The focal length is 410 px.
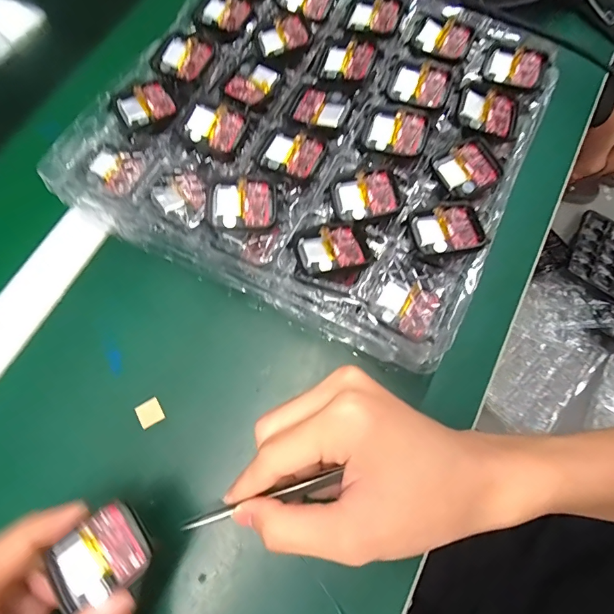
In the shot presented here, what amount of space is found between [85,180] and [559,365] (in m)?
1.014

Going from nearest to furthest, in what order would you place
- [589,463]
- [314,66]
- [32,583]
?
1. [32,583]
2. [589,463]
3. [314,66]

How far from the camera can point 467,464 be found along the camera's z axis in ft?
0.677

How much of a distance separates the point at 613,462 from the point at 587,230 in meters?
1.056

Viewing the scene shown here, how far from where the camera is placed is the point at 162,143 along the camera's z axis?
0.933 ft

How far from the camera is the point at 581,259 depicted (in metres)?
1.011

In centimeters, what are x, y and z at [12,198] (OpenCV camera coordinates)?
(-25.5, -9.4, 35.2)

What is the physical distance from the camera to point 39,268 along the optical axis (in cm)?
30.5

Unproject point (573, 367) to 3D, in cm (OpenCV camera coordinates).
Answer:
(61.3, 13.9, 93.7)

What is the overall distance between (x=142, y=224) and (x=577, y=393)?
100.8cm

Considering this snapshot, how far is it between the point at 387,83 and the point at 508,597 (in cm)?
48.4

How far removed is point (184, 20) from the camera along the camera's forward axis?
318 mm

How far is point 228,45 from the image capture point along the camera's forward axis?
314mm

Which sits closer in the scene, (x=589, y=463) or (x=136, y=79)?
(x=589, y=463)

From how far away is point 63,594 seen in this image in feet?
0.614

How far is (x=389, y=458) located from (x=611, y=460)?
0.152 m

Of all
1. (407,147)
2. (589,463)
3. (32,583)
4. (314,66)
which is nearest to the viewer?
(32,583)

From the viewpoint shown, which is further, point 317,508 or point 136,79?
point 136,79

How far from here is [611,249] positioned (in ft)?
3.398

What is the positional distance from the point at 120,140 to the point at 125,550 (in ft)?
0.839

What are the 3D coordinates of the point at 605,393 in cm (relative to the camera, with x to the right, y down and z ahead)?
(67.0, 19.3, 91.2)

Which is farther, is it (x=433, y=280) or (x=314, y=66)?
(x=314, y=66)

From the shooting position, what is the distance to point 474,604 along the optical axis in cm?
40.6
